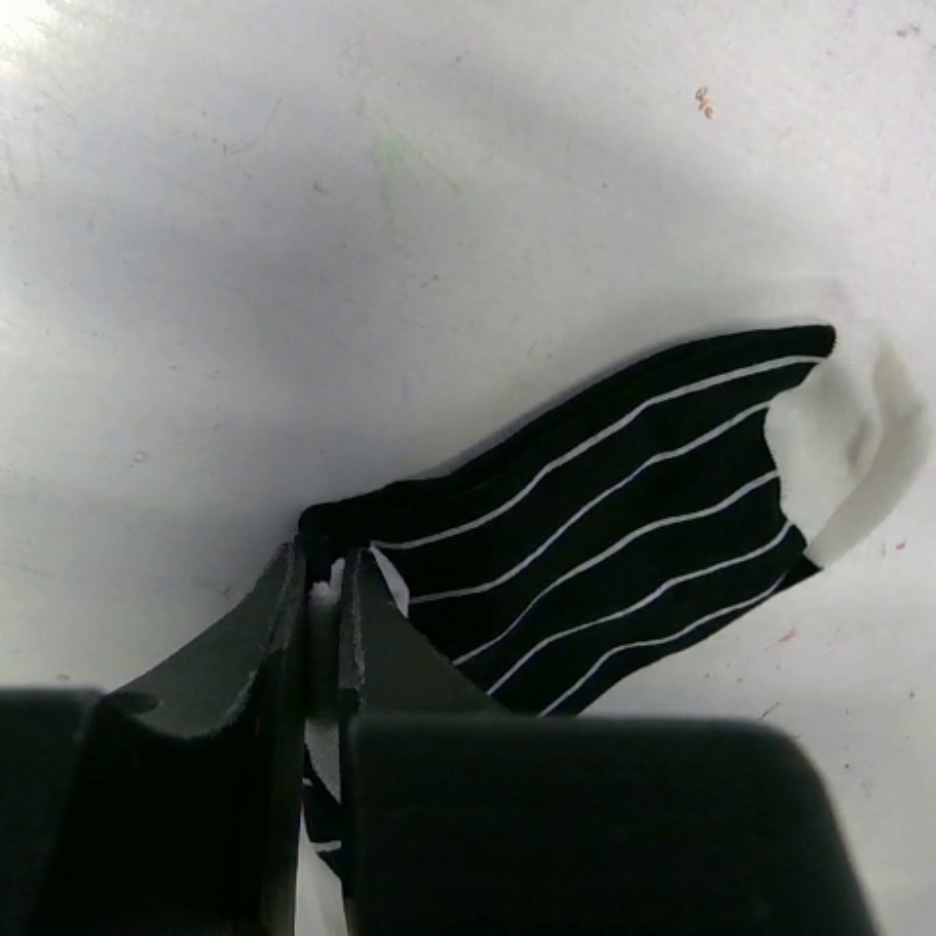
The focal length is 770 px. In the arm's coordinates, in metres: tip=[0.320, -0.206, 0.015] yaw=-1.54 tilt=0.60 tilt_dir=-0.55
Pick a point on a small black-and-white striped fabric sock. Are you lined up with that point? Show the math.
Small black-and-white striped fabric sock: at (712, 472)
Going straight down, the gripper lands at: (319, 546)
Gap right in the picture ≈ 0.093 m
Gap up in the picture ≈ 0.006 m
Picture right, in the arm's axes = (cos(yaw), sin(yaw)) = (cos(-1.54), sin(-1.54)) = (0.031, -1.000)
Picture up, in the arm's axes = (-sin(yaw), cos(yaw)) = (1.000, 0.031)
Move = gap right × picture right + gap up × picture up = 0.093 × (0.031, -1.000) + 0.006 × (1.000, 0.031) = (0.009, -0.093) m
Target = tip + move = (0.320, -0.206) + (0.009, -0.093) = (0.329, -0.299) m
Distance to move = √(0.009² + (-0.093)²) = 0.093 m
Lined up (within 0.02 m)? 0.093 ≥ 0.02, so no
